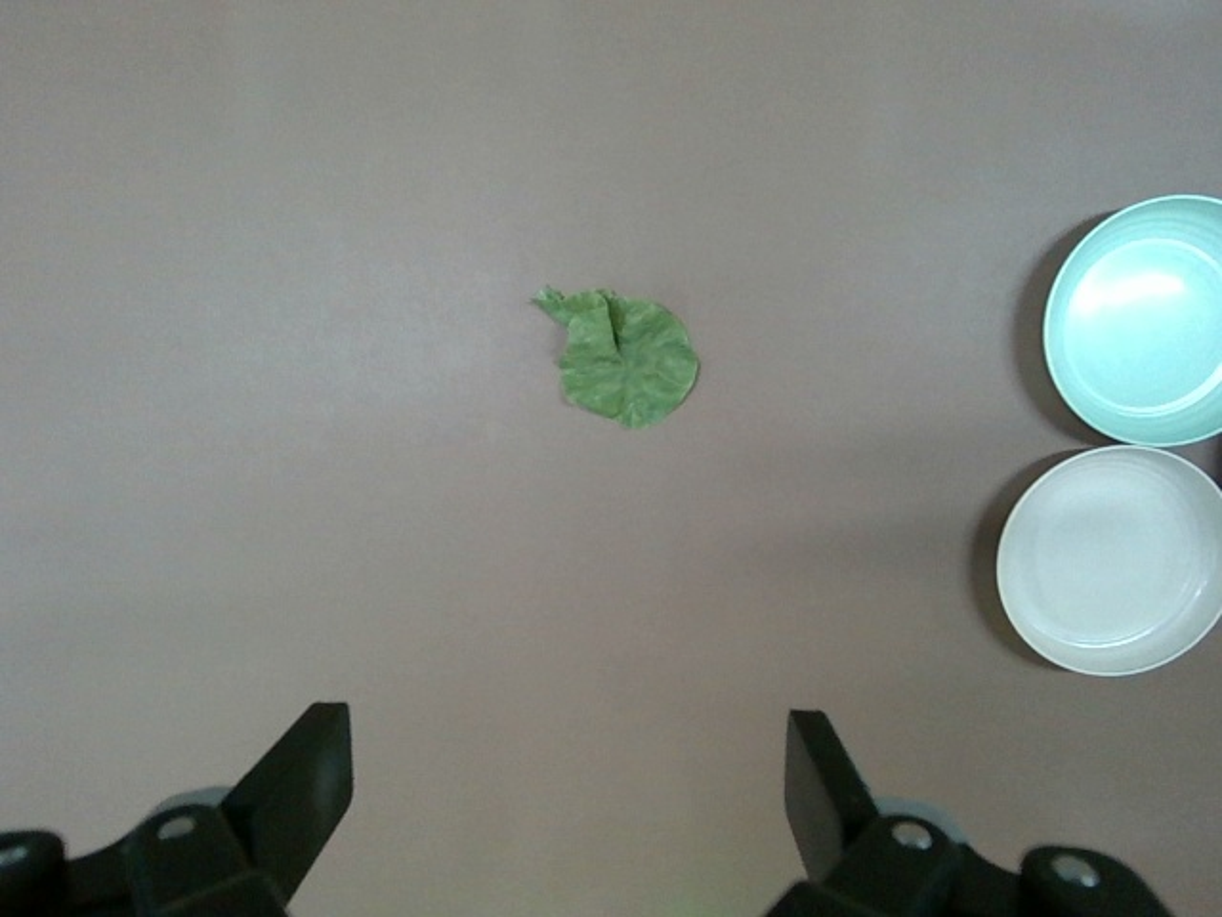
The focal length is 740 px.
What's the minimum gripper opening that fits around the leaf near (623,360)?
111 mm
